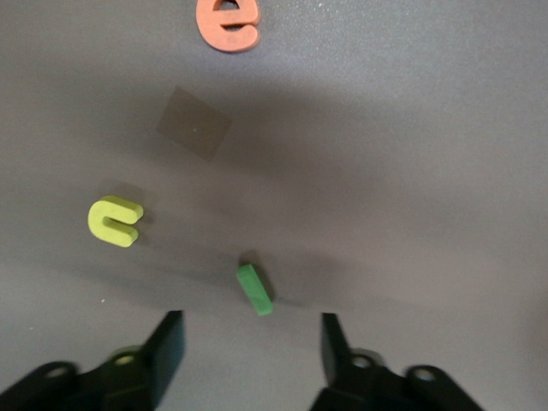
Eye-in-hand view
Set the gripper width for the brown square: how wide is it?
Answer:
about 2.9 centimeters
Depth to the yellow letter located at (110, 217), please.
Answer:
about 17.6 centimeters
